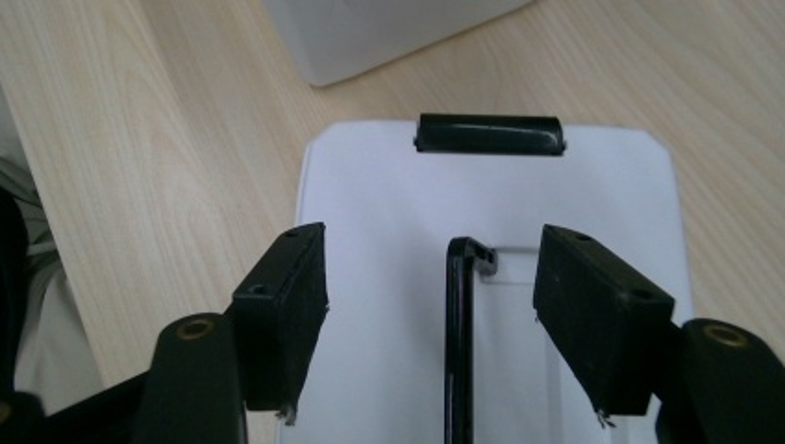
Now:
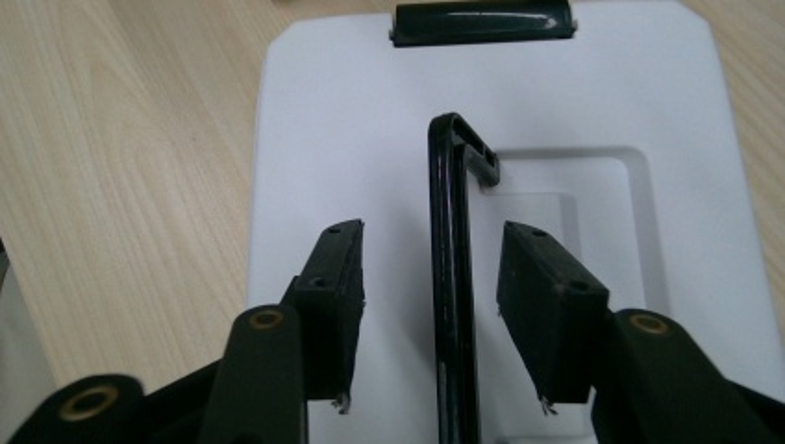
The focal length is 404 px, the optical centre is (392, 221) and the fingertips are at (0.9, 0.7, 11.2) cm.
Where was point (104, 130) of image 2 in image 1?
[162, 192]
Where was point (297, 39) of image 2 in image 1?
[335, 138]
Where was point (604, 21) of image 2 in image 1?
[588, 143]
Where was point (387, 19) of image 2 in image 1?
[412, 126]
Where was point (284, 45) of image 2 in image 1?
[324, 142]
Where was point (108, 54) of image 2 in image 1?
[166, 124]
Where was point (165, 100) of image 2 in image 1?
[215, 169]
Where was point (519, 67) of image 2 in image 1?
[518, 177]
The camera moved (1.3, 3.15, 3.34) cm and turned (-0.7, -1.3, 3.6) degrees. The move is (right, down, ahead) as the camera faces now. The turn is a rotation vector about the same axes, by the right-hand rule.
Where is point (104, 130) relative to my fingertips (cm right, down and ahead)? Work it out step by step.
Match in image 1: (162, 192)
Lens distortion: small
Without the rotation = (162, 192) rotated by (0.7, 1.3, -3.6) degrees = (172, 201)
Shift in y = 201 - 130 = 71 px
Pixels from centre = 201 - 221 = -20 px
Depth = (focal length × move down - pixels from centre × move ahead) / shift = (404 × 3.15 - (-20) × 3.34) / 71 = (1272.6 - (-66.8)) / 71 = 1339.4 / 71 = 18.9 cm
Right of the camera = (x - centre x) × depth / focal length = (104 - 392) × 18.9 / 404 = -13.5 cm
Down from the camera = (y - centre y) × depth / focal length = (130 - 221) × 18.9 / 404 = -4.3 cm
From the fingertips = (right, down, depth) - fingertips = (-13.5, -4.3, 18.9) - (0.9, 0.7, 11.2) = (-14.4, -5.0, 7.7) cm
Between the fingers? no
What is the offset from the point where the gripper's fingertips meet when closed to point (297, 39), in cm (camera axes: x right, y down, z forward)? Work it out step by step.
Match in image 1: (335, 138)
Lens distortion: small
Without the rotation = (335, 138) rotated by (0.7, 1.3, -3.6) degrees = (339, 137)
Shift in y = 137 - 39 = 98 px
Pixels from centre = 137 - 221 = -84 px
Depth = (focal length × move down - pixels from centre × move ahead) / shift = (404 × 3.15 - (-84) × 3.34) / 98 = (1272.6 - (-280.56)) / 98 = 1553.16 / 98 = 15.8 cm
Right of the camera = (x - centre x) × depth / focal length = (297 - 392) × 15.8 / 404 = -3.7 cm
Down from the camera = (y - centre y) × depth / focal length = (39 - 221) × 15.8 / 404 = -7.1 cm
From the fingertips = (right, down, depth) - fingertips = (-3.7, -7.1, 15.8) - (0.9, 0.7, 11.2) = (-4.6, -7.8, 4.6) cm
Between the fingers? no
